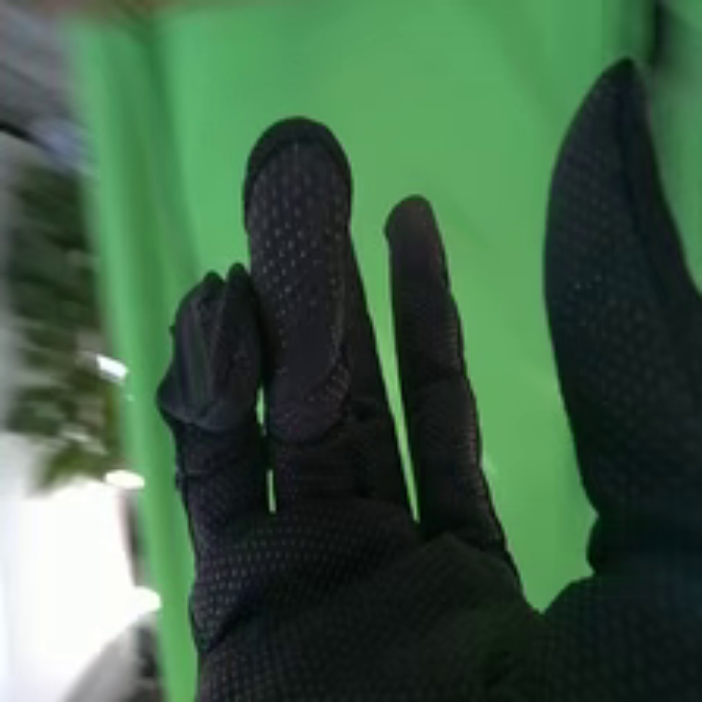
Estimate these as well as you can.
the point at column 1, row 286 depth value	85.9 inches
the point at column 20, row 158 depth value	88.1 inches
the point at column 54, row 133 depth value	86.8 inches
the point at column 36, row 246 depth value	88.5 inches
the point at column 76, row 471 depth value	94.5 inches
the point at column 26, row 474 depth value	89.6 inches
